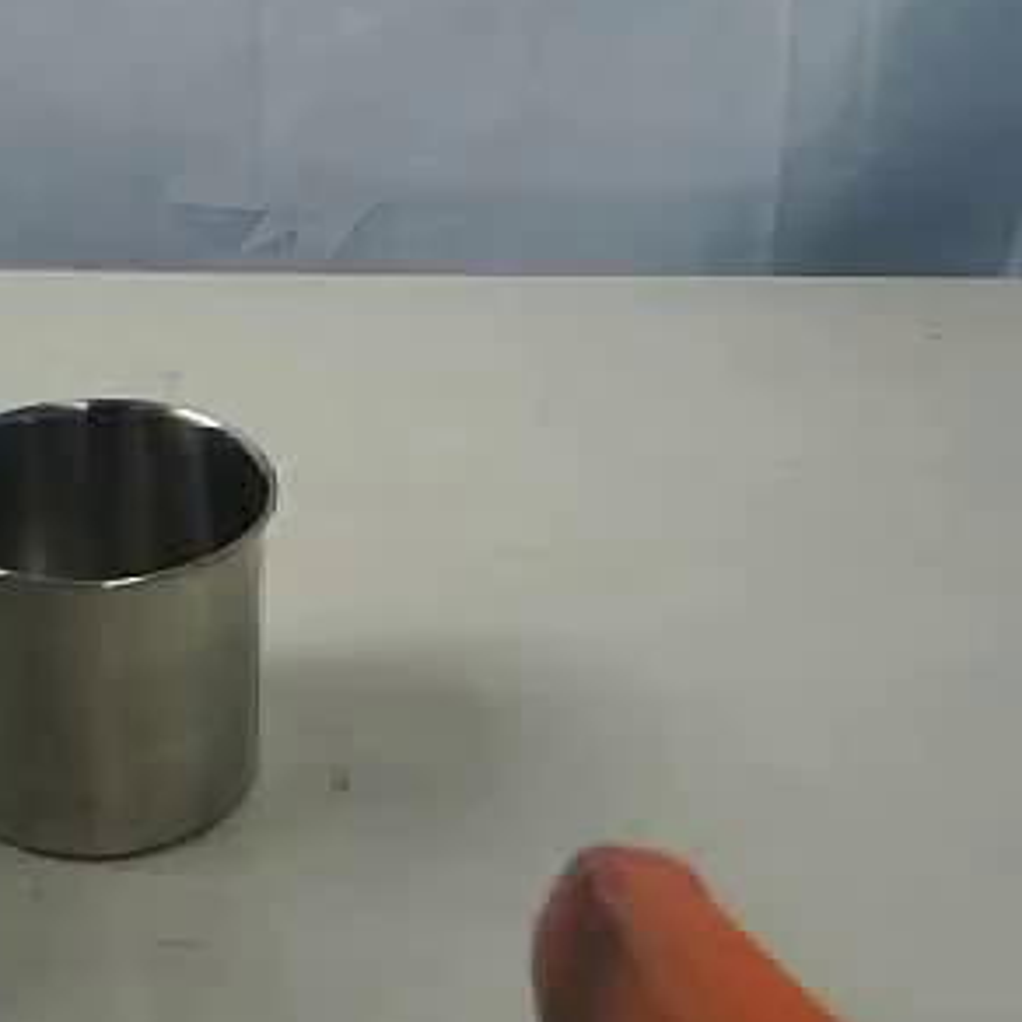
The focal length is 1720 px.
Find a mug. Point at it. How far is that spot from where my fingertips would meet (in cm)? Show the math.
Where the fingertips would meet: at (284, 985), depth ~ 12.0 cm
Mug: at (92, 533), depth ~ 43.6 cm
Forward = object depth - fingertip depth = 43.6 - 12.0 = 31.6 cm
Right of the fingertips ~ -5.0 cm
Down from the fingertips ~ -3.0 cm
Distance = sqrt(forward**2 + right**2 + down**2) = sqrt(31.6**2 + (-5.0)**2 + (-3.0)**2) = 32.1 cm
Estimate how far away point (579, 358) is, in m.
0.623
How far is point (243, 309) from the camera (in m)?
0.651
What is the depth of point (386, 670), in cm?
46.0
